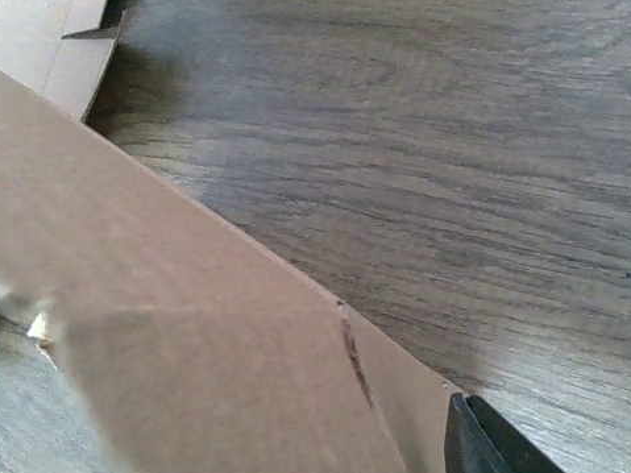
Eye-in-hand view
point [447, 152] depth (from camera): 9.0 in
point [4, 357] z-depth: 13.6 in
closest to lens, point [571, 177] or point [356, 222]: point [571, 177]
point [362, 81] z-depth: 10.2 in
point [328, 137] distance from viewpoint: 10.3 in
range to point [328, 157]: 10.2 in
